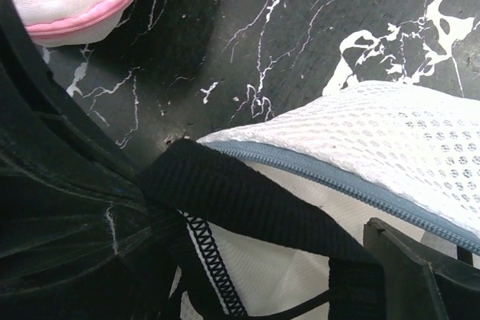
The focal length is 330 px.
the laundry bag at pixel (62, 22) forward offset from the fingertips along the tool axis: 84 millimeters
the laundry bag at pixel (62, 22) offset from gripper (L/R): 102 millimeters left
